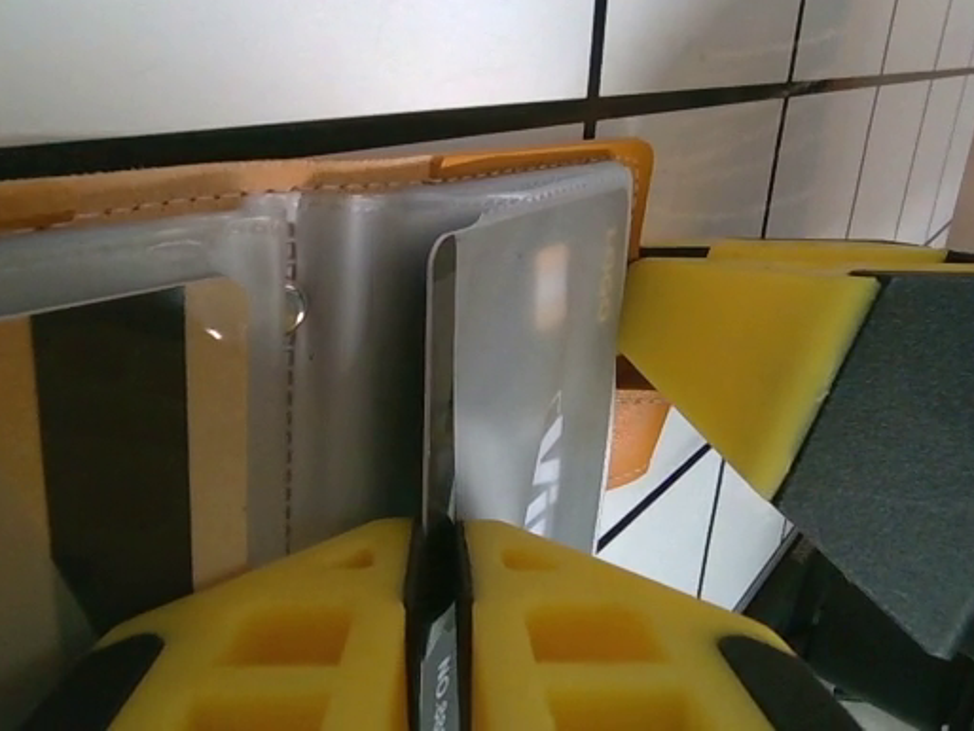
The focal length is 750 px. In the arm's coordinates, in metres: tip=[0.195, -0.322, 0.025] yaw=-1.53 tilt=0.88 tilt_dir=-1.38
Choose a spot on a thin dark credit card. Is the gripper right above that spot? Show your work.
Thin dark credit card: at (438, 391)
Going straight down, the gripper lands at: (441, 553)
Gap right in the image ≈ -0.002 m
Gap up in the image ≈ 0.023 m
Image right, in the arm's axes = (cos(yaw), sin(yaw)) = (cos(-1.53), sin(-1.53)) = (0.041, -0.999)
Image up, in the arm's axes = (-sin(yaw), cos(yaw)) = (0.999, 0.041)
Move = gap right × image right + gap up × image up = -0.002 × (0.041, -0.999) + 0.023 × (0.999, 0.041) = (0.023, 0.003) m
Goal = tip + move = (0.195, -0.322) + (0.023, 0.003) = (0.218, -0.319) m
Distance to move = √(0.023² + 0.003²) = 0.023 m
Lined up (within 0.02 m)? 0.023 ≥ 0.02, so no
